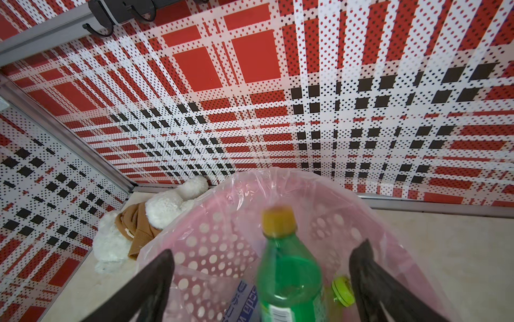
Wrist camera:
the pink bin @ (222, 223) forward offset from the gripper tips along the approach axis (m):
0.116
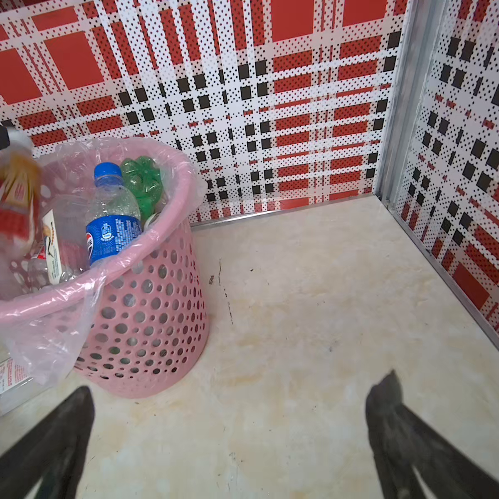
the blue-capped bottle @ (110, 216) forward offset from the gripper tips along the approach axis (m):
0.205
